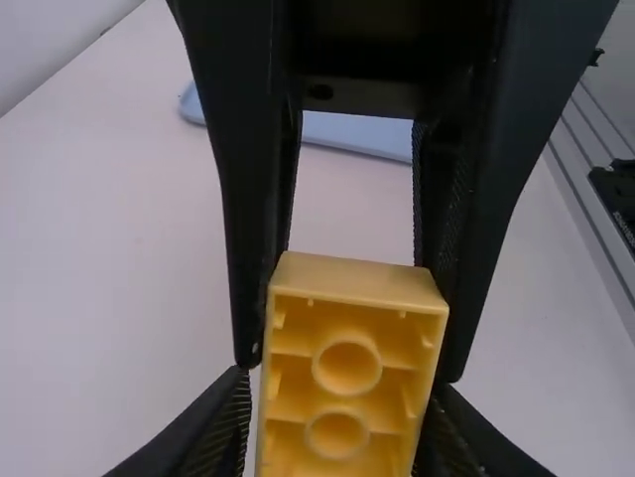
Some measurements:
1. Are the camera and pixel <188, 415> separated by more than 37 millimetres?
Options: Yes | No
Yes
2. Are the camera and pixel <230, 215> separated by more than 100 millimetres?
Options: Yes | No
No
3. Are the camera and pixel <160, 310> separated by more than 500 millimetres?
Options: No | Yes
No
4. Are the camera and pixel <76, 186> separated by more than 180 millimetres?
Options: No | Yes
Yes
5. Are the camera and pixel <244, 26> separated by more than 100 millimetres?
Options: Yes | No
No
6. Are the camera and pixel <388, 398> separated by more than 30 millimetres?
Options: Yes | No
Yes
